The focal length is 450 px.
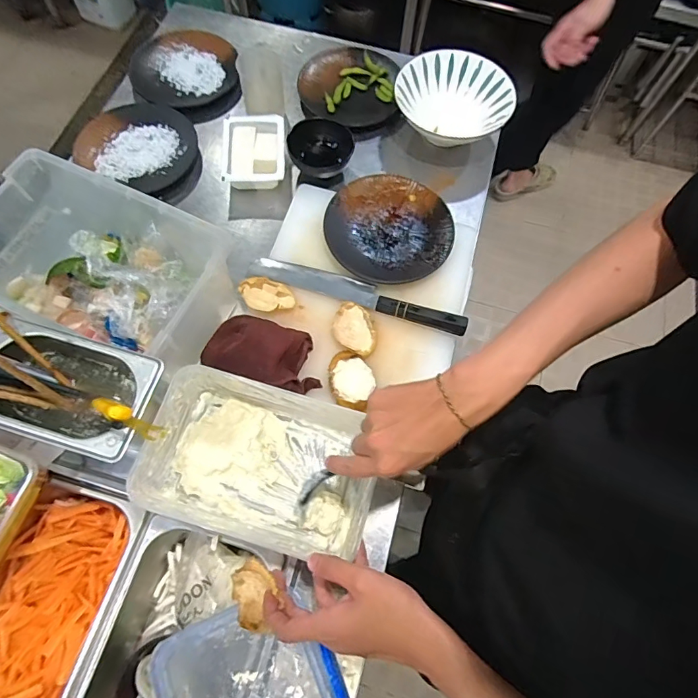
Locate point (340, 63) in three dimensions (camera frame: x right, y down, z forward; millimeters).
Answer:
(-15, -526, 824)

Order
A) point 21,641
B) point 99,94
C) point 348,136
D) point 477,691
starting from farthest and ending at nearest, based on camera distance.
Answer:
point 99,94
point 348,136
point 21,641
point 477,691

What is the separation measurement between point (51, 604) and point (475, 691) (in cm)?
51.6

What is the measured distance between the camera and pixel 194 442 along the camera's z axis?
0.539 metres

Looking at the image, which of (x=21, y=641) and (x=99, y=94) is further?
(x=99, y=94)

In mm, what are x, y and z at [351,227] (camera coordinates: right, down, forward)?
(5, -185, 686)

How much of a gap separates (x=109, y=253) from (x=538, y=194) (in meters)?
1.589

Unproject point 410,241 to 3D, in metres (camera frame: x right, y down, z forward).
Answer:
(0.094, -0.163, 0.683)

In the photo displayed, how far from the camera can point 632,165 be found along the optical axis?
5.995 feet

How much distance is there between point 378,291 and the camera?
2.150 feet

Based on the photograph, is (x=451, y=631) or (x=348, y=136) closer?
(x=451, y=631)

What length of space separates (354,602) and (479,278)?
1350 mm

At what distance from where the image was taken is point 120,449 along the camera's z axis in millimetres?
422

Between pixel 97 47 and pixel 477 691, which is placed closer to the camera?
pixel 477 691

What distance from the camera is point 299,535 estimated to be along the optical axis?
527 millimetres

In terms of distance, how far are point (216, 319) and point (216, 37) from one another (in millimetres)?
573

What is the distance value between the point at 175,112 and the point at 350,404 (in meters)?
0.596

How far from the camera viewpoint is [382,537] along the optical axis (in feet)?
1.763

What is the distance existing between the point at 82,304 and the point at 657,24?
5.904ft

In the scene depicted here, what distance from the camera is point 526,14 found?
1.525 m

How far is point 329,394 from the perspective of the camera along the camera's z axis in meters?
0.605

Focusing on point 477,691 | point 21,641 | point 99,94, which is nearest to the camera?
point 477,691

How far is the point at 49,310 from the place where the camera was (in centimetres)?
64.7
